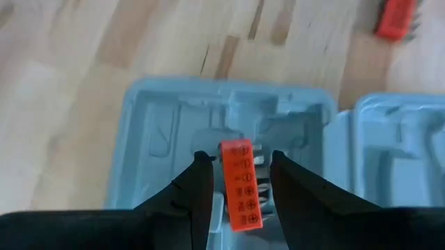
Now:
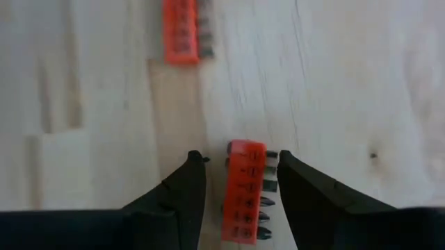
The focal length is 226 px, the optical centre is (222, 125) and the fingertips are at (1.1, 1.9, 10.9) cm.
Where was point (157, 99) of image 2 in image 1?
[353, 54]
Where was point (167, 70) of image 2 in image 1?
[367, 38]
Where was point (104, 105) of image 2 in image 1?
[307, 40]
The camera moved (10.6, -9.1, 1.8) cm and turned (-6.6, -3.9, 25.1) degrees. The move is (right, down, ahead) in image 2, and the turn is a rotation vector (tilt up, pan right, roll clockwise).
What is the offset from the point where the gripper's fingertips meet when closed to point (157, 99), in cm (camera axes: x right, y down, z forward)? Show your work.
Match in image 1: (353, 54)
Lens distortion: small
With the camera's turn undone = (353, 54) rotated by (6.6, 3.9, -25.1) degrees = (329, -37)
Disparity in x = 329 − 157 = 172 px
Pixels from centre = 329 − 222 = 107 px
Depth = (focal length × move right − pixels from centre × move ahead) / disparity = (226 × 10.6 − 107 × 1.8) / 172 = (2395.6 − 192.6) / 172 = 2203 / 172 = 12.8 cm
Right of the camera = (x − centre x) × depth / focal length = (157 − 222) × 12.8 / 226 = -3.7 cm
Down from the camera = (y − centre y) × depth / focal length = (99 − 125) × 12.8 / 226 = -1.5 cm
From the fingertips = (right, down, depth) − fingertips = (-3.7, -1.5, 12.8) − (1.1, 1.9, 10.9) = (-4.8, -3.4, 1.9) cm
Between the fingers? no
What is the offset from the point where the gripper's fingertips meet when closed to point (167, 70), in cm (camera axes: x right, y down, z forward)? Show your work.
Match in image 1: (367, 38)
Lens distortion: small
With the camera's turn undone = (367, 38) rotated by (6.6, 3.9, -25.1) degrees = (337, -62)
Disparity in x = 337 − 167 = 170 px
Pixels from centre = 337 − 222 = 115 px
Depth = (focal length × move right − pixels from centre × move ahead) / disparity = (226 × 10.6 − 115 × 1.8) / 170 = (2395.6 − 207) / 170 = 2188.6 / 170 = 12.9 cm
Right of the camera = (x − centre x) × depth / focal length = (167 − 222) × 12.9 / 226 = -3.1 cm
Down from the camera = (y − centre y) × depth / focal length = (70 − 125) × 12.9 / 226 = -3.1 cm
From the fingertips = (right, down, depth) − fingertips = (-3.1, -3.1, 12.9) − (1.1, 1.9, 10.9) = (-4.2, -5.0, 2.0) cm
Between the fingers? no
